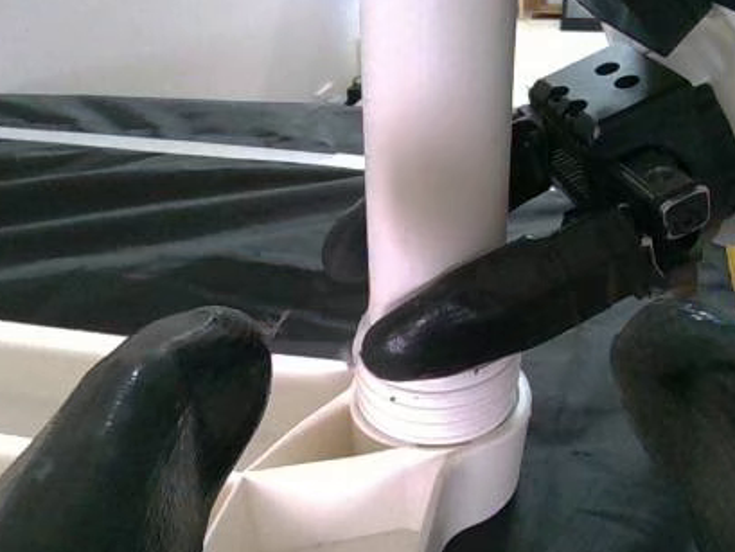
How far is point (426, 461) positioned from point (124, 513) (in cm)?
17.0

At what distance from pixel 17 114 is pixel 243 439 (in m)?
0.876

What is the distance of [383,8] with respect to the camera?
16.9 cm

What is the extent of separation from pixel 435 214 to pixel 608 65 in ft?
0.201

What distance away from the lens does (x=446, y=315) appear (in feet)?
0.550

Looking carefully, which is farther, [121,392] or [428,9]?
[428,9]

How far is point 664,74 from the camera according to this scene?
17.4 centimetres

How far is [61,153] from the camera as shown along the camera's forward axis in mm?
789

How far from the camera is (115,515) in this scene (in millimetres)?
61

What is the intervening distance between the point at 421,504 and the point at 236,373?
0.505ft

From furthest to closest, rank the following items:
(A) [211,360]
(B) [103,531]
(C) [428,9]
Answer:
1. (C) [428,9]
2. (A) [211,360]
3. (B) [103,531]

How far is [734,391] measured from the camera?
0.237 ft

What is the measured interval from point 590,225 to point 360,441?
110 mm

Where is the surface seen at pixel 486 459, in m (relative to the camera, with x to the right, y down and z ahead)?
(0.039, 0.060, 0.234)

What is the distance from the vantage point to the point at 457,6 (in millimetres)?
162

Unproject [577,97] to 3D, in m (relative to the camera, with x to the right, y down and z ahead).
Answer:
(0.054, -0.046, 0.186)

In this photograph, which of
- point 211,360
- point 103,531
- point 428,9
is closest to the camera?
point 103,531

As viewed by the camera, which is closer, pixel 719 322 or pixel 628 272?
pixel 719 322

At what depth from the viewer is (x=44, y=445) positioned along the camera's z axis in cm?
6.6

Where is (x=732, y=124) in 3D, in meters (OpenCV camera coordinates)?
(0.087, -0.036, 0.171)

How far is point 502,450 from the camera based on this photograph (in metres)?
0.237

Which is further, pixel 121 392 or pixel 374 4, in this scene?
pixel 374 4
